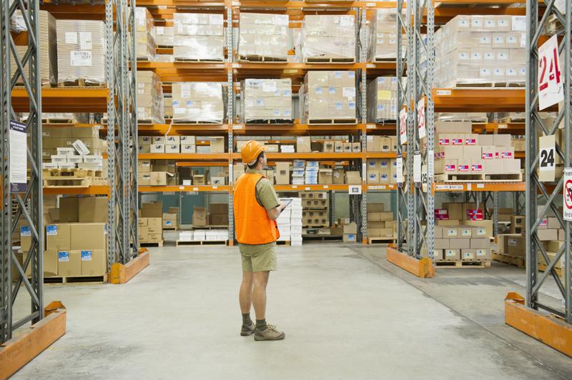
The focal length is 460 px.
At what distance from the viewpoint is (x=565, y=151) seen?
12.1 feet

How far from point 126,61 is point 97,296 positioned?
3807mm

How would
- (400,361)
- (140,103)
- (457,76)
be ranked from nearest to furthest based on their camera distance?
(400,361) < (457,76) < (140,103)

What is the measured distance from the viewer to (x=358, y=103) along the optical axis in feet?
38.6

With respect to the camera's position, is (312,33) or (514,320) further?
(312,33)

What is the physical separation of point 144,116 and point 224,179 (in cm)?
235

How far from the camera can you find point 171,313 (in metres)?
5.00

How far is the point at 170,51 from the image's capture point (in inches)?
486

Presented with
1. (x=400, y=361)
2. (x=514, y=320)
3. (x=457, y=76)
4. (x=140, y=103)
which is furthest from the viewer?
(x=140, y=103)

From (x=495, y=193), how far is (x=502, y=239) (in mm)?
4716

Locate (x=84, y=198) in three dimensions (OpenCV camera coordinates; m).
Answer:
(-3.10, 0.14, 7.04)

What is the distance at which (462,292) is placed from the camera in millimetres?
5895

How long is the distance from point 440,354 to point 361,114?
8.50 metres

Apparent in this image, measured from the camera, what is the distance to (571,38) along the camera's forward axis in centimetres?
373

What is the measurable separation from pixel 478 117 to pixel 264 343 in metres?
9.98

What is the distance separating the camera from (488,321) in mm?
4633

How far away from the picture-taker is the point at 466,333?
4.21 metres

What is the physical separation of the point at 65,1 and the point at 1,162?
475 cm

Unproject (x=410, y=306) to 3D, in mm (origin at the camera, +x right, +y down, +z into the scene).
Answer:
(1404, 1323, 5172)

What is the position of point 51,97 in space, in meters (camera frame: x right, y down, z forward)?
(-3.33, -1.32, 6.50)

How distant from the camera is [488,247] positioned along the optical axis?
778cm

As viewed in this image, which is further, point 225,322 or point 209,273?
point 209,273

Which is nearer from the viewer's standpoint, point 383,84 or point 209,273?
point 209,273
